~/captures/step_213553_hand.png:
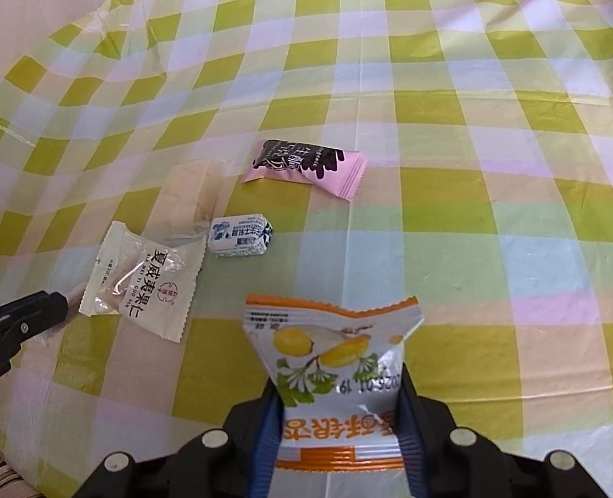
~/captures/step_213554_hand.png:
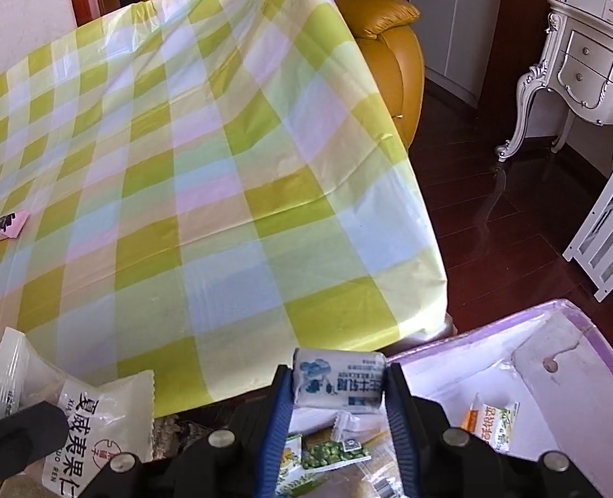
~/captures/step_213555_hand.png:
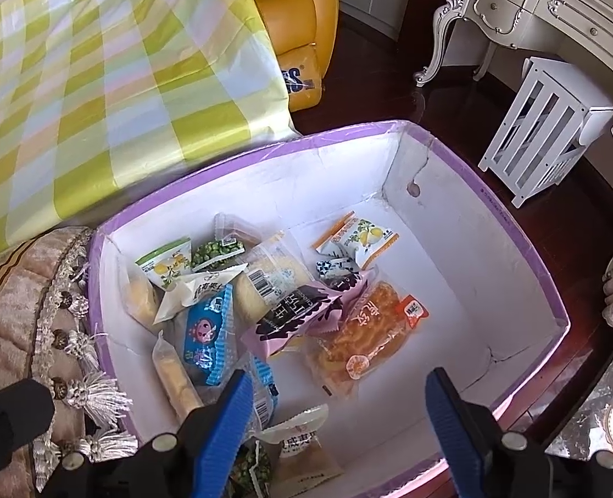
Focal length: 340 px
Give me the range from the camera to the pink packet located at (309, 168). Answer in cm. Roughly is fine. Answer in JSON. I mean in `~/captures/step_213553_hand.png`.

{"estimate_cm": 20}

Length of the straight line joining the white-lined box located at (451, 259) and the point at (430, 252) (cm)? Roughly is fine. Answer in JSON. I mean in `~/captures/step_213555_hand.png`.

{"estimate_cm": 3}

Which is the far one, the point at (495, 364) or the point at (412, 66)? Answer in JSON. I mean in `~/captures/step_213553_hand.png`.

{"estimate": "point at (412, 66)"}

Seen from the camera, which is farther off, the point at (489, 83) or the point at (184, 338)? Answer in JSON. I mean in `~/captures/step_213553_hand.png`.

{"estimate": "point at (489, 83)"}

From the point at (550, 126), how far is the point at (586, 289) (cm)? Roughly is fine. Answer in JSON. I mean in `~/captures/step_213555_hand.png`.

{"estimate_cm": 57}

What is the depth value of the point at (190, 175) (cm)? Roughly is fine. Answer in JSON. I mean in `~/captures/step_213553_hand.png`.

{"estimate_cm": 23}

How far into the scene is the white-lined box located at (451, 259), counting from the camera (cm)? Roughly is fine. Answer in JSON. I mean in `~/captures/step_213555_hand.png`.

{"estimate_cm": 33}

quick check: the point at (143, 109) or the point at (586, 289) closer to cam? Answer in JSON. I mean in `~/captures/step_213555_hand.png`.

{"estimate": "point at (143, 109)"}

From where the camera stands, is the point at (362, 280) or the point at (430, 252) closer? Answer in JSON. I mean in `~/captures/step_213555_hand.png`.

{"estimate": "point at (362, 280)"}

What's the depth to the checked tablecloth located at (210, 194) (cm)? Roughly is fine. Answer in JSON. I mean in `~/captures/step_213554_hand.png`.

{"estimate_cm": 27}

